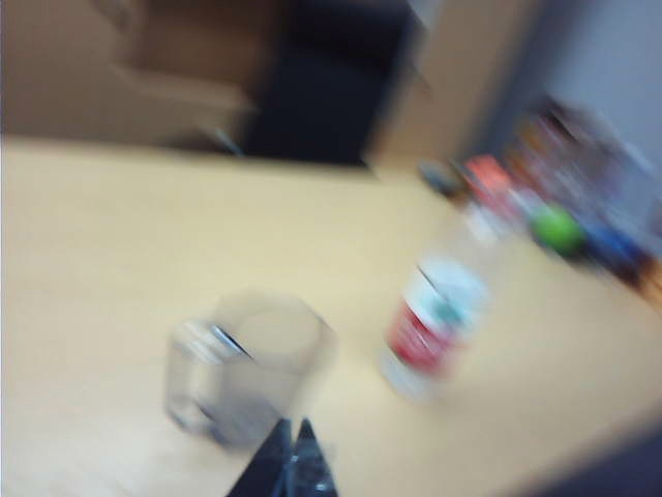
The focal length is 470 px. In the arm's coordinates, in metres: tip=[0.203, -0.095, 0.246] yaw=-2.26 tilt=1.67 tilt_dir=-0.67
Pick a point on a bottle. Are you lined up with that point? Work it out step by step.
Bottle: pixel (441, 315)
Where the gripper would land, going straight down: below the image
Error right in the image ≈ 0.135 m
Error up in the image ≈ 0.307 m
Image right, in the arm's axes = (cos(yaw), sin(yaw)) = (cos(-2.26), sin(-2.26)) = (-0.636, -0.772)
Image up, in the arm's axes = (-sin(yaw), cos(yaw)) = (0.772, -0.636)
Move = error right · image right + error up · image up = 0.135 · (-0.636, -0.772) + 0.307 · (0.772, -0.636) = (0.151, -0.299) m
Goal = tip + move = (0.203, -0.095) + (0.151, -0.299) = (0.354, -0.394) m
Length of the move = √(0.151² + (-0.299)²) = 0.335 m
Lined up (within 0.02 m)? 0.335 ≥ 0.02, so no
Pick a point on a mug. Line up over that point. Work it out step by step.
Mug: pixel (249, 373)
Where the gripper would land, going straight down: below the image
Error right in the image ≈ -0.022 m
Error up in the image ≈ 0.185 m
Image right, in the arm's axes = (cos(yaw), sin(yaw)) = (cos(-2.26), sin(-2.26)) = (-0.636, -0.772)
Image up, in the arm's axes = (-sin(yaw), cos(yaw)) = (0.772, -0.636)
Move = error right · image right + error up · image up = -0.022 · (-0.636, -0.772) + 0.185 · (0.772, -0.636) = (0.157, -0.101) m
Goal = tip + move = (0.203, -0.095) + (0.157, -0.101) = (0.360, -0.196) m
Length of the move = √(0.157² + (-0.101)²) = 0.187 m
Lined up already (within 0.02 m)? 0.187 ≥ 0.02, so no
